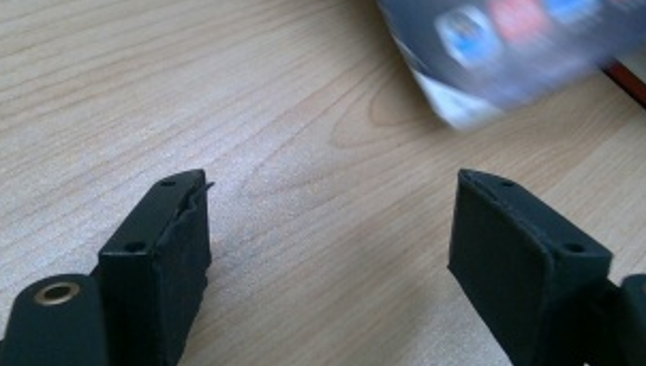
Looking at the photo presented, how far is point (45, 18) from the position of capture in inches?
5.29

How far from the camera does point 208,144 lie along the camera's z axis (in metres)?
0.123

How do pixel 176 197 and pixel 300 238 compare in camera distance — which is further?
pixel 300 238

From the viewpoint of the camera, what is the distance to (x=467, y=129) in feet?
0.470

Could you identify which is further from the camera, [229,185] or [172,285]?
[229,185]

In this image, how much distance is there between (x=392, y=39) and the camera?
0.517ft

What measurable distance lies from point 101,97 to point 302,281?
0.075 m

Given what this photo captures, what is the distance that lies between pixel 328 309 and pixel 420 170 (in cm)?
4.9

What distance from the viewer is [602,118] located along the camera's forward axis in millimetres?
157

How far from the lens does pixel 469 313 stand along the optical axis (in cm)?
11.4

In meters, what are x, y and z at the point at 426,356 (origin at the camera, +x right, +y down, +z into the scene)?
(0.023, 0.039, 0.107)

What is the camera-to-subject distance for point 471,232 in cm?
9.0

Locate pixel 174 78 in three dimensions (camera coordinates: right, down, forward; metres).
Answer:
(-0.044, -0.031, 0.132)

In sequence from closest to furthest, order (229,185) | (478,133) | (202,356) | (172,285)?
1. (172,285)
2. (202,356)
3. (229,185)
4. (478,133)

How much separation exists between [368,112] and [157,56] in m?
0.066

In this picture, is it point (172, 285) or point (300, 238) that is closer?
point (172, 285)

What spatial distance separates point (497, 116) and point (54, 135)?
0.422ft

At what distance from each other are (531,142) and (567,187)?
0.055 ft

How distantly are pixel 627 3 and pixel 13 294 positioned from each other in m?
0.170

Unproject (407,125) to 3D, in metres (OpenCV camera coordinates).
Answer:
(0.025, -0.017, 0.140)

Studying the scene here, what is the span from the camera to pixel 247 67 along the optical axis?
0.458ft

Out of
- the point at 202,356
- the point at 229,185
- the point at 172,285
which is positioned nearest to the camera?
the point at 172,285

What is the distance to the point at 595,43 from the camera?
0.430 feet
